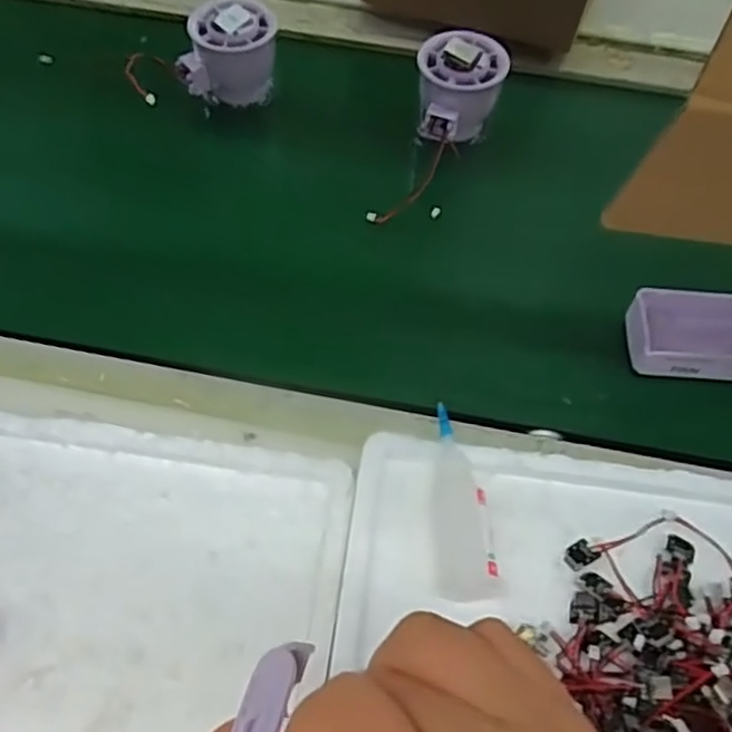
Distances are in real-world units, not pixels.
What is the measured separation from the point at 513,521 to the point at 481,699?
0.567 feet

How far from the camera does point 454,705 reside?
6.68 inches

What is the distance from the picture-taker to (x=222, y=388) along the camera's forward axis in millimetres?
391

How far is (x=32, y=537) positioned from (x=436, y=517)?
18.1 centimetres

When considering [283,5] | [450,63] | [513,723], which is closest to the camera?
[513,723]

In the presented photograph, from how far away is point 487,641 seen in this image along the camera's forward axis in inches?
7.57

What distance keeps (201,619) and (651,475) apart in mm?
213

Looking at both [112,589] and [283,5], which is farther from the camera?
[283,5]

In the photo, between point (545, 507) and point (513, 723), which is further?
point (545, 507)

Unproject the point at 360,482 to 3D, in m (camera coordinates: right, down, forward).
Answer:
(-0.002, 0.054, 0.337)

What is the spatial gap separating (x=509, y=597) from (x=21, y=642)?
206 mm

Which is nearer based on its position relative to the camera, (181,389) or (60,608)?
(60,608)

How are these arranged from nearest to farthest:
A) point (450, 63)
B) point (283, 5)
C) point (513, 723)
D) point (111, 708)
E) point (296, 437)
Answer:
point (513, 723) < point (111, 708) < point (296, 437) < point (450, 63) < point (283, 5)

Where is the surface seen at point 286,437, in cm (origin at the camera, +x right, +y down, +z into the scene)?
(-4.1, 3.7, 37.3)

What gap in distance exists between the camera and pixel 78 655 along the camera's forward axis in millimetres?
302

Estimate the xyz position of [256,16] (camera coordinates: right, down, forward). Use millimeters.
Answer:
(-73, -232, 487)

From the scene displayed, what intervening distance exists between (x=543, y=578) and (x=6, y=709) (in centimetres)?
22.8

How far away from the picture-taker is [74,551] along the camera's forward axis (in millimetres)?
323

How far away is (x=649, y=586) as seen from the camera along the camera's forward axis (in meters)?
0.318

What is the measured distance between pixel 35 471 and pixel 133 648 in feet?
0.317

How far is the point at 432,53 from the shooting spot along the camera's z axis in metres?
0.472

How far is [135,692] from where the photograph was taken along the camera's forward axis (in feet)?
0.978

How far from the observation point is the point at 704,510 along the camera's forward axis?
336 millimetres
